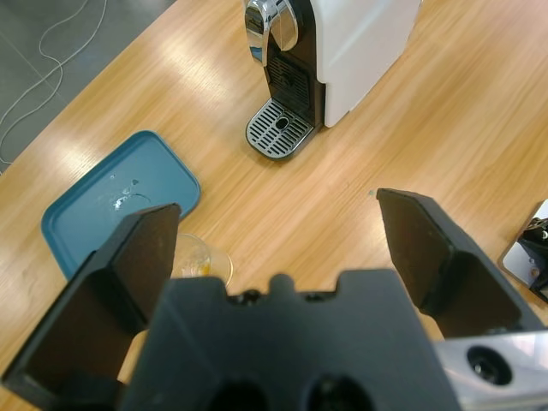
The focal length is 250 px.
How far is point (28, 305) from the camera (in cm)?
38.1
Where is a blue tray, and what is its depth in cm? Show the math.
Pixel: (112, 199)
Edge pixels: (44, 237), (182, 162)
Apparent size = √((182 − 44)² + (237 − 162)²) = 157 px
True size ≈ 25.0 cm
Distance = focal length × true size ÷ apparent size = 250 × 25.0 ÷ 157 = 39.8 cm
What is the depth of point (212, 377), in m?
0.042
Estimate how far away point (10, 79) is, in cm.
160.6
